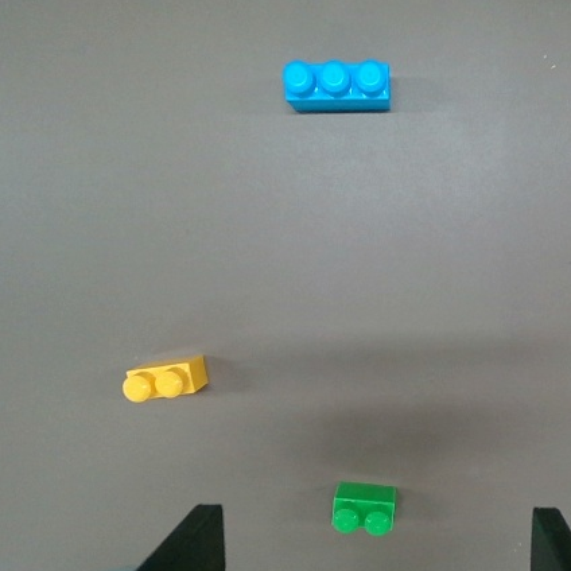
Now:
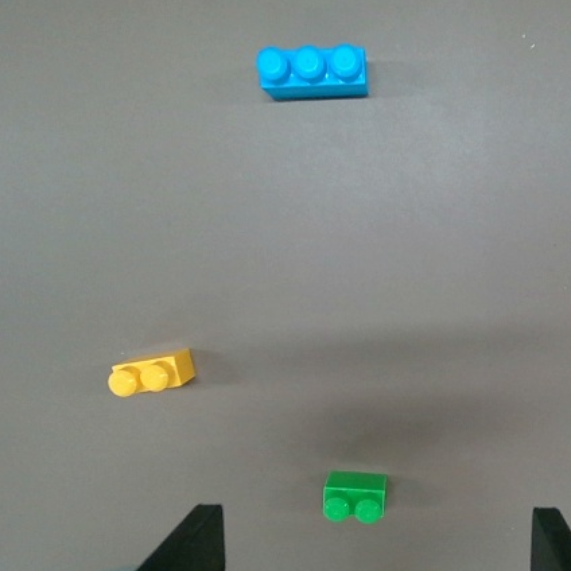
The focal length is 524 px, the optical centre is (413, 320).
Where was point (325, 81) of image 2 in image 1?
[348, 95]
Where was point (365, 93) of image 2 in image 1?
[387, 108]
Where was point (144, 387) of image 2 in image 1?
[158, 393]
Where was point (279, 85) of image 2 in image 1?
[303, 98]
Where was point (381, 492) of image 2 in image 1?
[391, 504]
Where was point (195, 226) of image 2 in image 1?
[214, 234]
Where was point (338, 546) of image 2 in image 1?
[345, 557]
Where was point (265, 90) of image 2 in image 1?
[289, 103]
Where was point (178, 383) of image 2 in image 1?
[192, 389]
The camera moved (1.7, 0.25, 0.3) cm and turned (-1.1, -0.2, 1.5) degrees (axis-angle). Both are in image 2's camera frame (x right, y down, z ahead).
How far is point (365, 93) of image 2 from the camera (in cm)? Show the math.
Match in image 1: (387, 108)
Lens distortion: small
With the camera's turn undone = (387, 108) rotated by (1.1, 0.2, -1.5) degrees = (383, 97)
Parallax in x = 383 - 365 = 18 px
Pixels from centre = 383 - 413 = -30 px
Depth = (focal length * move right - pixels from centre * move ahead) / parallax = (524 * 1.7 - (-30) * 0.3) / 18 = (890.8 - (-9)) / 18 = 899.8 / 18 = 50.0 cm
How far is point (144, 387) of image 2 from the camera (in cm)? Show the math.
Match in image 1: (158, 393)
Lens distortion: small
With the camera's turn undone = (158, 393) rotated by (1.1, 0.2, -1.5) degrees = (163, 389)
Parallax in x = 163 - 144 = 19 px
Pixels from centre = 163 - 413 = -250 px
Depth = (focal length * move right - pixels from centre * move ahead) / parallax = (524 * 1.7 - (-250) * 0.3) / 19 = (890.8 - (-75)) / 19 = 965.8 / 19 = 50.8 cm
